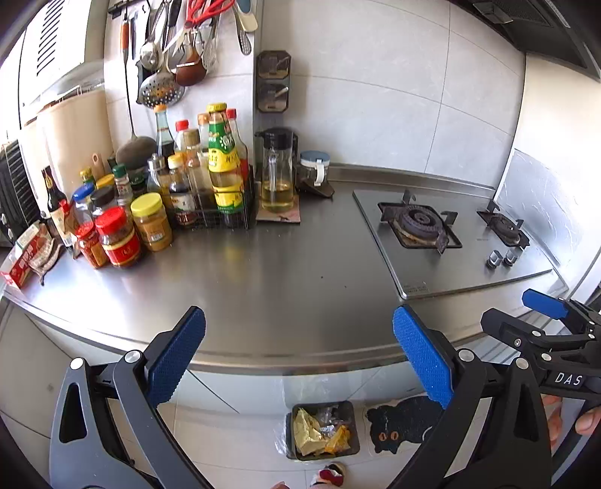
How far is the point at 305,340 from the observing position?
12.36 inches

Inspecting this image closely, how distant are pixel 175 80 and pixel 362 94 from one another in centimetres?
51.9

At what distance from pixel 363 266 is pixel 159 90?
0.597m

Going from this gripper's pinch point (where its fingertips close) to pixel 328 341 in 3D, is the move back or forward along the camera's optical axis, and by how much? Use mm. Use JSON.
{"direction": "forward", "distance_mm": 183}

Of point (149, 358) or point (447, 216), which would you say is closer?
point (149, 358)

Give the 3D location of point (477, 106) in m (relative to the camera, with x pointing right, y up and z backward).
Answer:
(0.668, 0.512, -0.563)

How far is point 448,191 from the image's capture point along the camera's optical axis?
78.1 cm

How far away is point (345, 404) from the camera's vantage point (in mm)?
594

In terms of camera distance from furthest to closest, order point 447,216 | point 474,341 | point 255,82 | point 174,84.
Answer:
point 447,216
point 255,82
point 174,84
point 474,341

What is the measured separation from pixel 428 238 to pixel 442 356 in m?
0.503

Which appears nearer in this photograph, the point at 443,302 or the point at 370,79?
the point at 443,302

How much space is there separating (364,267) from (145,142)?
595 mm

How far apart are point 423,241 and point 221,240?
46.0 cm

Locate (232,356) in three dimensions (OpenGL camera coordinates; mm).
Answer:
(-95, -159, -285)

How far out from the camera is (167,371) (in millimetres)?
68

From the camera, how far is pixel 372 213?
1.889 ft

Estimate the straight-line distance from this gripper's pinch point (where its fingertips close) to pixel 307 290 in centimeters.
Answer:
26.0

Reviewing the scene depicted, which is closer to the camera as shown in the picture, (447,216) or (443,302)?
(443,302)

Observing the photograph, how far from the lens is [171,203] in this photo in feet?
1.473

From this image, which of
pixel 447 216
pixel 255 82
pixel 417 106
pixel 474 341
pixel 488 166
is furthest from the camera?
pixel 488 166

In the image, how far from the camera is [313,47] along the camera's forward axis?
479 mm

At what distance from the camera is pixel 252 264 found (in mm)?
426

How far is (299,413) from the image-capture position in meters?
0.570

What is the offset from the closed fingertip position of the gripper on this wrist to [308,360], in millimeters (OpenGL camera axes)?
(12, -128, -159)

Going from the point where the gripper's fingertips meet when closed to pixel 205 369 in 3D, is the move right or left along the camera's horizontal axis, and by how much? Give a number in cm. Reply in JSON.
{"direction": "left", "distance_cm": 14.0}

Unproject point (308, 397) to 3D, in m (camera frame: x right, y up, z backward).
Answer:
(0.021, -0.413, -0.514)

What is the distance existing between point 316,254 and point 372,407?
2.963 ft
